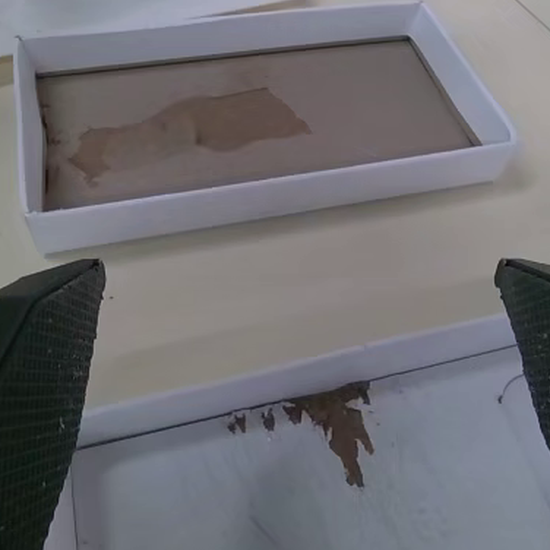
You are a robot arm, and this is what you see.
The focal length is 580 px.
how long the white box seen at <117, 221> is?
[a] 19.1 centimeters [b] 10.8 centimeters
[a]
